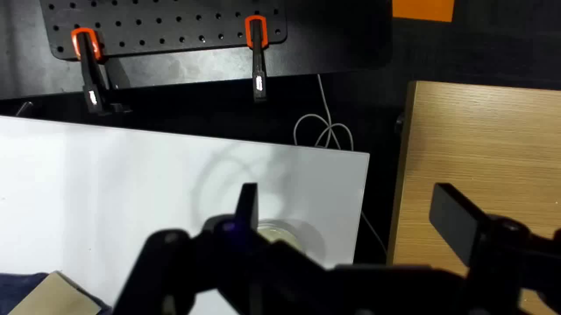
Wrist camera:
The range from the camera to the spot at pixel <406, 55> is 137.7 cm.
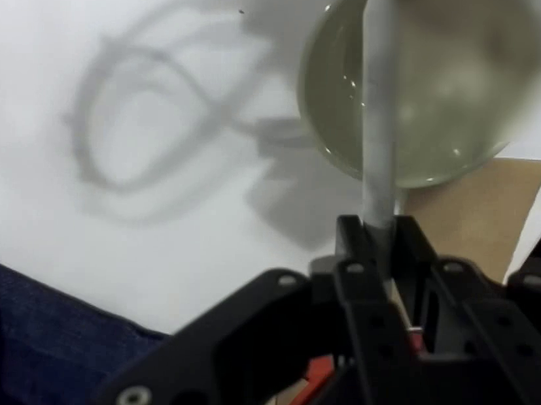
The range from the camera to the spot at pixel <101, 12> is 28.9 cm.
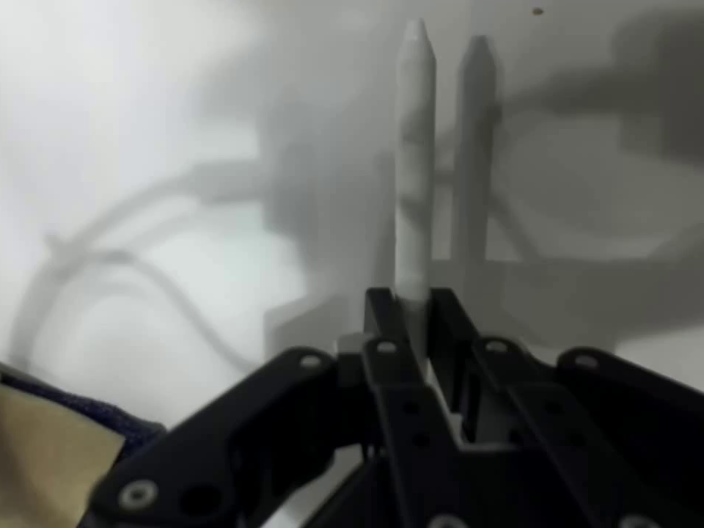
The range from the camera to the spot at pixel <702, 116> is 18.8 cm.
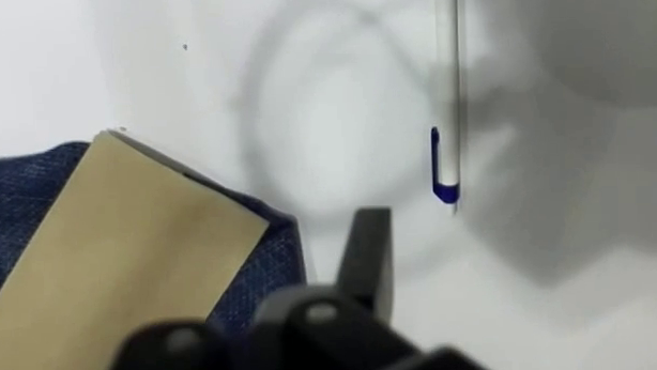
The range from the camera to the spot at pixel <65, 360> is 46.2 cm.
